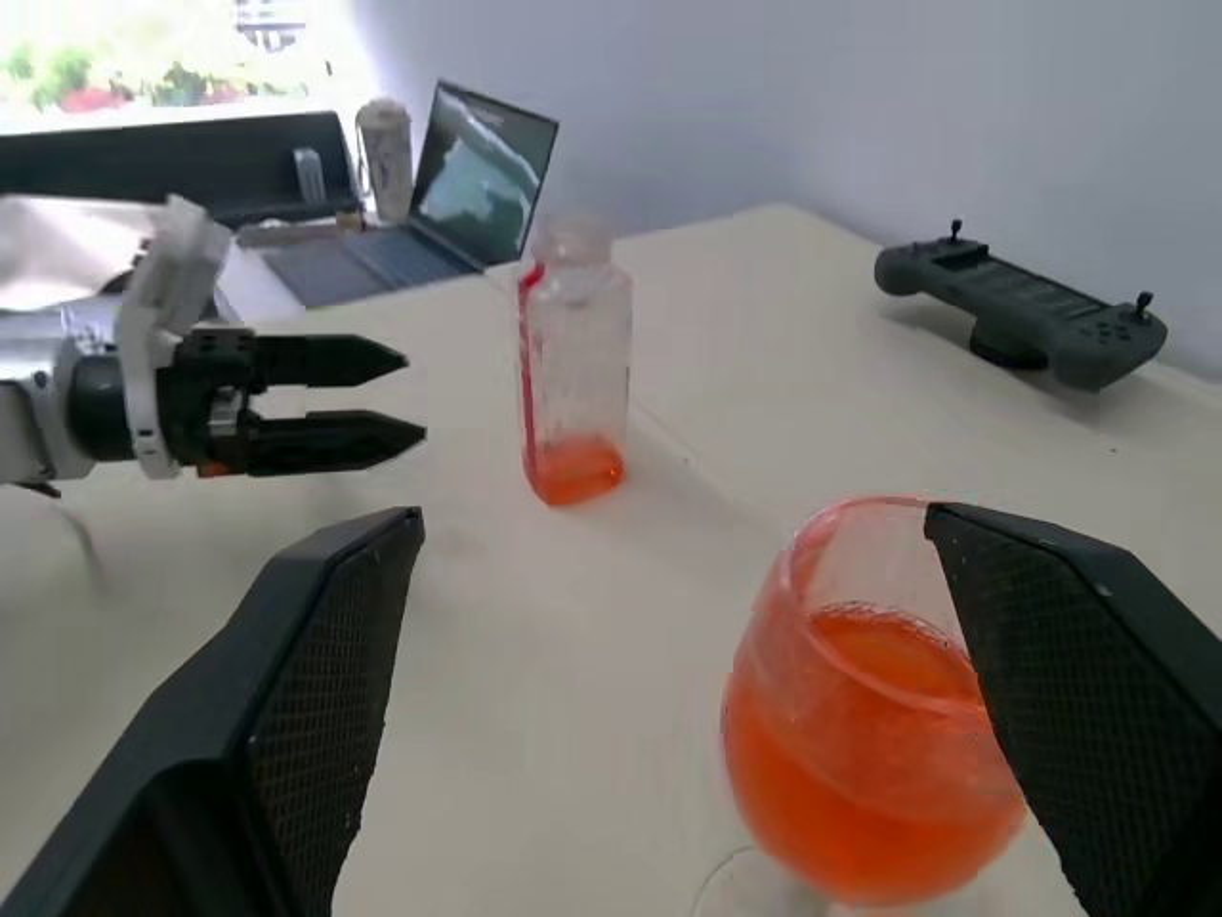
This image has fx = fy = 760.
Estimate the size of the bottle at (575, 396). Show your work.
Physical span ≈ 15.9 cm
Edges: (575, 218), (575, 503)
Span in the image = 503 - 218 = 285 px
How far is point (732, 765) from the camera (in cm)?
18.2
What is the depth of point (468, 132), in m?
1.13
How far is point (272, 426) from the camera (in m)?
0.34
